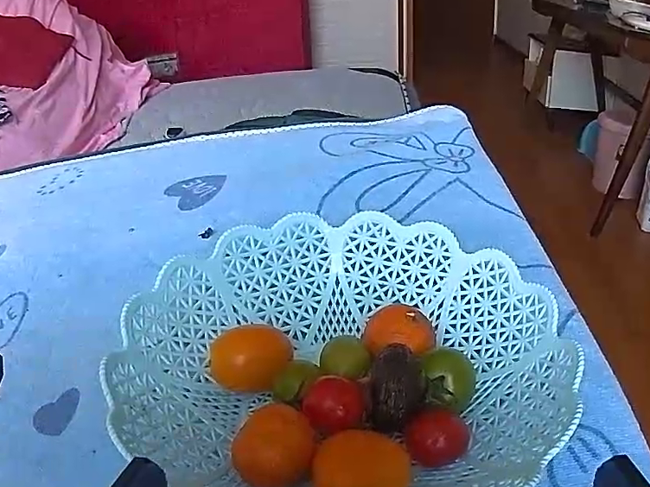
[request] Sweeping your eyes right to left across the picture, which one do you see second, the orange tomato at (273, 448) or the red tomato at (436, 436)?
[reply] the orange tomato
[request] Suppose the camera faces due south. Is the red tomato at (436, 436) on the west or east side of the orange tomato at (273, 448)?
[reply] west
